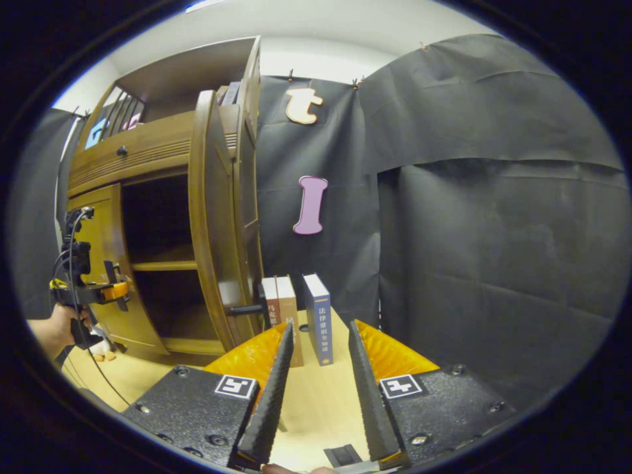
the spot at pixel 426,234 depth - 63.2 centimetres
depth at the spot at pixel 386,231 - 88.3 centimetres
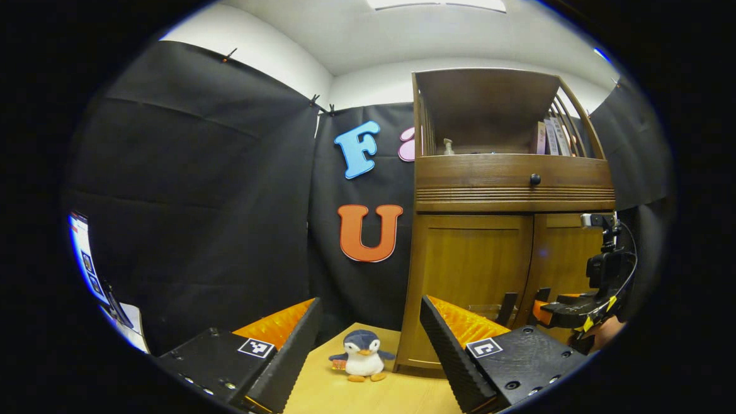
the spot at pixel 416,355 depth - 38.3 centimetres
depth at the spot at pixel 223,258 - 55.1 centimetres
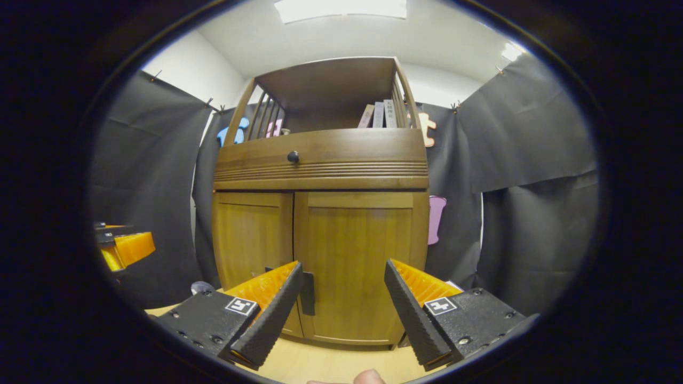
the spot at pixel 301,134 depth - 35.5 centimetres
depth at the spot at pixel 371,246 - 29.6 centimetres
